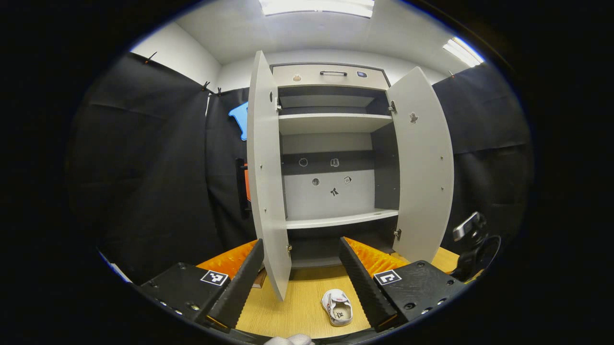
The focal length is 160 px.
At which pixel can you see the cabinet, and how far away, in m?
(336, 220), 0.532 m

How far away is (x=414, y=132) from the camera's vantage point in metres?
0.409

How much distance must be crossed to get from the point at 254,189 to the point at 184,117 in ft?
3.304

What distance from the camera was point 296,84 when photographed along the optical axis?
1.748 feet

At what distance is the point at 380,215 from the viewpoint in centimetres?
53.0

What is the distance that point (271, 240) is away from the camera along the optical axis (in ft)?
1.012

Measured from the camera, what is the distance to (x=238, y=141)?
1014 mm

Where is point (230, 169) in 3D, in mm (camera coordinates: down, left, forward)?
(-39, 528, 989)

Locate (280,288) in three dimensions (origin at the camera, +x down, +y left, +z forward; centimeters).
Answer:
(32.7, 6.3, 28.1)

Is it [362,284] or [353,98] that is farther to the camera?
[353,98]

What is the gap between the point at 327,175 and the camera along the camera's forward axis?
772 millimetres

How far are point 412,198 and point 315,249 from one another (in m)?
0.464

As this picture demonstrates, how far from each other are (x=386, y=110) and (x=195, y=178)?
120.7cm

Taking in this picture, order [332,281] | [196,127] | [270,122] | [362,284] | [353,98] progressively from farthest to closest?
[196,127]
[353,98]
[332,281]
[270,122]
[362,284]

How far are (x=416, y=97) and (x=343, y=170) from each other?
0.537 m

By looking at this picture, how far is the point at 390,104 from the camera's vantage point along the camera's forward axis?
0.533 m

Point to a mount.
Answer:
(472,239)

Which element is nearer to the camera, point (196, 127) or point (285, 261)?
point (285, 261)

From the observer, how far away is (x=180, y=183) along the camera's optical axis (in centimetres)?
70.0
